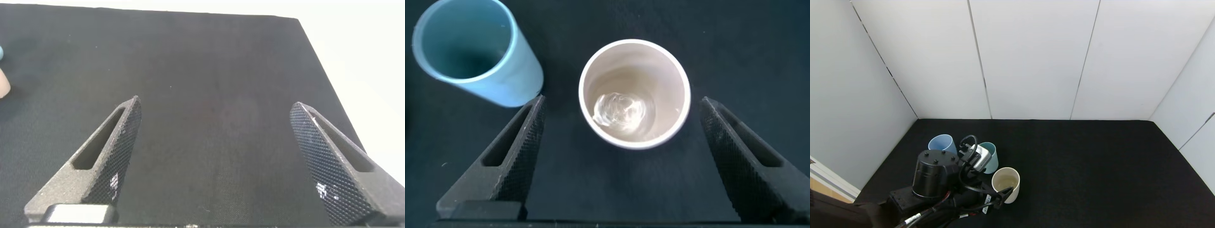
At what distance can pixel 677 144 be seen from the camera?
234 mm

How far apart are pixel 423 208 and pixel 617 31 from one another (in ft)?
0.98

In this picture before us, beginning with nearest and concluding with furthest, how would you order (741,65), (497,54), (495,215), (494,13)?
1. (495,215)
2. (494,13)
3. (497,54)
4. (741,65)

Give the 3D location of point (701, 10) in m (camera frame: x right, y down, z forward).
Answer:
(0.130, -0.135, 0.268)

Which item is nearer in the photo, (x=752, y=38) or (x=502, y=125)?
(x=502, y=125)

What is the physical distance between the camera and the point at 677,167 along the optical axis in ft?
0.75

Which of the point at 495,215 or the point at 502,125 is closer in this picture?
the point at 495,215

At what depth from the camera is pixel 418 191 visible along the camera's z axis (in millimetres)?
220

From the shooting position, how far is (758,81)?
0.821ft

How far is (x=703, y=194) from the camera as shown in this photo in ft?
0.73

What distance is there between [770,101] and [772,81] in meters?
0.03

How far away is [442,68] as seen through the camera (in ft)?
0.51

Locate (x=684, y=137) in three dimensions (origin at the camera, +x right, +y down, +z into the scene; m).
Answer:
(0.093, 0.028, 0.235)

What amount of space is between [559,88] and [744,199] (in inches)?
8.16

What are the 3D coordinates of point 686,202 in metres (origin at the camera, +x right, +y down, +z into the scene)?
(0.090, 0.098, 0.221)

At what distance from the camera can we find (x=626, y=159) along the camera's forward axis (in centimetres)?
23.0

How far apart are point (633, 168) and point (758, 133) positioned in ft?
0.51

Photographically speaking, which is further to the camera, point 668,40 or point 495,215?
point 668,40

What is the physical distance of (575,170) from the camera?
227 mm

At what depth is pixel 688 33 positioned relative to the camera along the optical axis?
0.26 meters

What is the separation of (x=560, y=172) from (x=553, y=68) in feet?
0.40

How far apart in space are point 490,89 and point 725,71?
259mm

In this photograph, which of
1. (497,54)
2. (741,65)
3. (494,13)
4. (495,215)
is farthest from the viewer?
(741,65)
